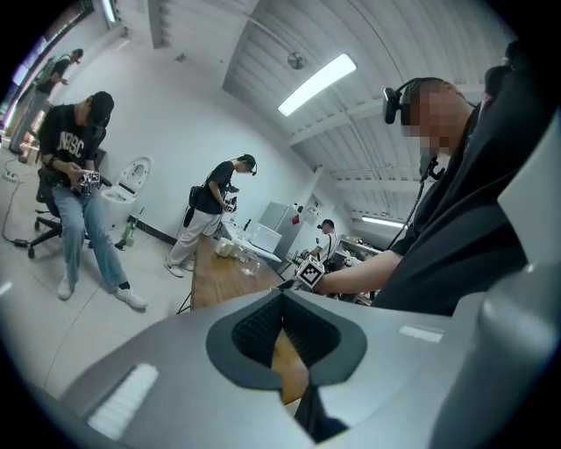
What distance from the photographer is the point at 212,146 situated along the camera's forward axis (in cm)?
180.9

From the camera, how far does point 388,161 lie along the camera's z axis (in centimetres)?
171.7

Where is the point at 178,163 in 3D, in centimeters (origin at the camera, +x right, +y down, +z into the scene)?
(-152.6, -91.5, 161.8)

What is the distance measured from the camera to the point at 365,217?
9.670 feet

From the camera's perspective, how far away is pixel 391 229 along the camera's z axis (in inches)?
122.22

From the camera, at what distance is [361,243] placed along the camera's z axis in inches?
136.49

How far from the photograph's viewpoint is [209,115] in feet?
5.393

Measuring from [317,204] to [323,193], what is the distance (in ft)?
1.025

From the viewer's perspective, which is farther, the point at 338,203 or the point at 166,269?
the point at 338,203

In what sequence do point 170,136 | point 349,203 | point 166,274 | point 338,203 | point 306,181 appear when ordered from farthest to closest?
point 349,203 → point 338,203 → point 306,181 → point 170,136 → point 166,274

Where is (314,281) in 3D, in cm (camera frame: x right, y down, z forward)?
(10.7, 17.7, 38.4)

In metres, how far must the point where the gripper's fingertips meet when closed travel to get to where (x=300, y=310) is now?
0.030

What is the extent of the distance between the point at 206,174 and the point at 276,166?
127.5cm

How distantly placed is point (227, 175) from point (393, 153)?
2392mm

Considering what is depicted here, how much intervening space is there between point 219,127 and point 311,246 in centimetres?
305.4

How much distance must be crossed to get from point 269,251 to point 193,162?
5.782 feet

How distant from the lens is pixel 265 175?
2.351 m

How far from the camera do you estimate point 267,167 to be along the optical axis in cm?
234.4

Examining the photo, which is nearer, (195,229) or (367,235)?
(195,229)

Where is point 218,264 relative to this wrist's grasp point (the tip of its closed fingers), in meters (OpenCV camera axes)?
(-0.306, 0.146, 0.493)

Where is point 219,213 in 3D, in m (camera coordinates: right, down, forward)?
(-0.690, -0.120, 1.450)

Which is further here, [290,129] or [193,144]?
[290,129]

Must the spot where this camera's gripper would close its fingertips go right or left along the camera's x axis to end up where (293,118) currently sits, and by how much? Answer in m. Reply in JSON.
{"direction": "right", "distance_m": 0.237}

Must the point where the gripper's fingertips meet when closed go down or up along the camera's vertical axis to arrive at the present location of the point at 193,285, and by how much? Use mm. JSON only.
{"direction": "down", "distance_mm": 144}

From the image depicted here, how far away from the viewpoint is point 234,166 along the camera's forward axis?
1.442m

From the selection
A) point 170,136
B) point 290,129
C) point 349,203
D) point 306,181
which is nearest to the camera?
point 170,136

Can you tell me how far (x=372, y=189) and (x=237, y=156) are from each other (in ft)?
8.849
